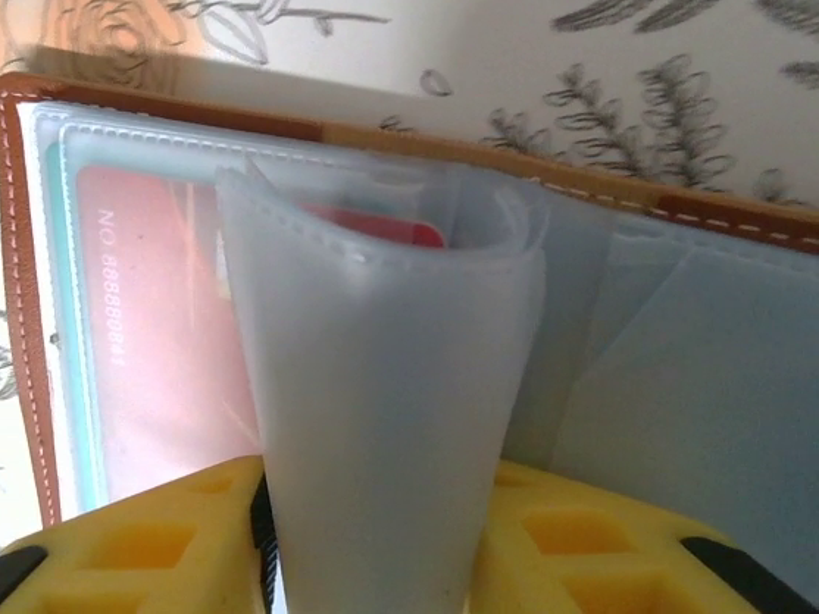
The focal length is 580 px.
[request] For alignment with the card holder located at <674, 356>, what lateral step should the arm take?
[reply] Roughly 4.1cm right.
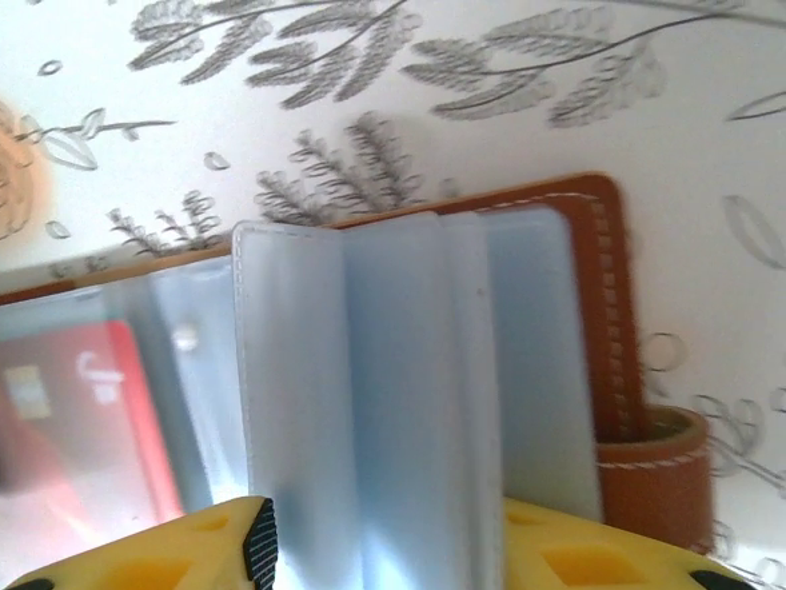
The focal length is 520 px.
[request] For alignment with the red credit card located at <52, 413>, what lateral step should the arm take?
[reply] Roughly 6.3cm left.
